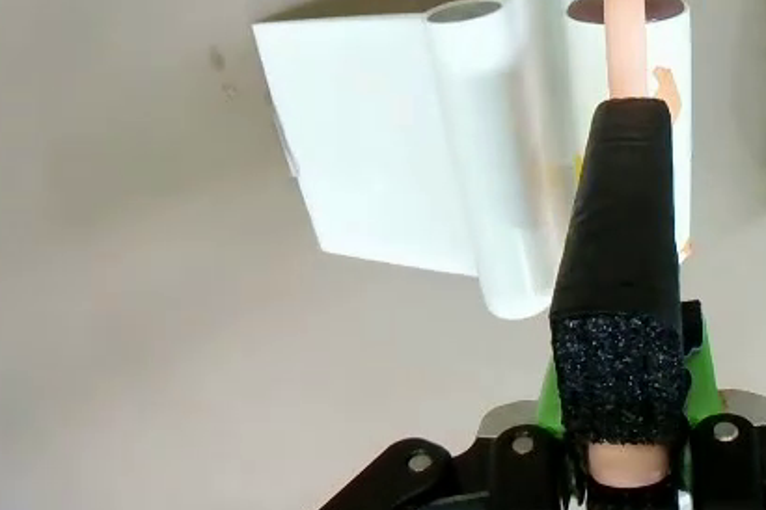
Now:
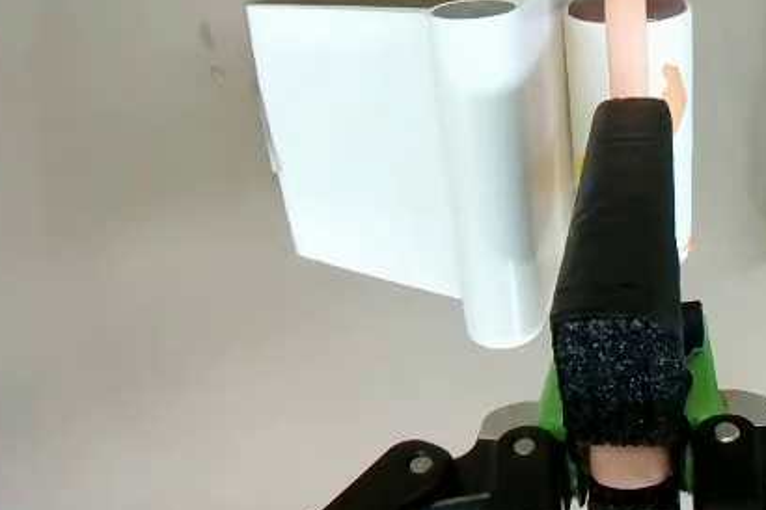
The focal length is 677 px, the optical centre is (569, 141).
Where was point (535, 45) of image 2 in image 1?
[524, 38]
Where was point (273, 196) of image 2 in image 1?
[292, 198]
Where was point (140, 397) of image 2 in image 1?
[184, 402]
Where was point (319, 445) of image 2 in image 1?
[357, 429]
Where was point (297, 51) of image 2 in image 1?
[306, 63]
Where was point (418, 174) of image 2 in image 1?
[427, 164]
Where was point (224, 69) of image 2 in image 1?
[235, 85]
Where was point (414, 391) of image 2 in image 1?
[441, 369]
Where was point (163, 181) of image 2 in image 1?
[188, 196]
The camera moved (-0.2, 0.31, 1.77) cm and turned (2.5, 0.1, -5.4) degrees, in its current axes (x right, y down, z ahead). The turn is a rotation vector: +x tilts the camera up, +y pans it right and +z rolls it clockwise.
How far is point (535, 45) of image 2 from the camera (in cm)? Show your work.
In image 1: (524, 38)
Lens distortion: small
Corrected for the turn = (524, 38) rotated by (-2.5, -0.1, 5.4) degrees = (532, 64)
Shift in y = 64 - 45 = 19 px
Pixels from centre = 64 - 141 = -77 px
Depth = (focal length × move down - pixels from centre × move ahead) / shift = (677 × 0.31 - (-77) × 1.77) / 19 = (209.87 - (-136.29)) / 19 = 346.16 / 19 = 18.2 cm
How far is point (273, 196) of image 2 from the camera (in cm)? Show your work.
In image 1: (292, 198)
Lens distortion: too large to triangulate
Depth ≈ 25.2 cm
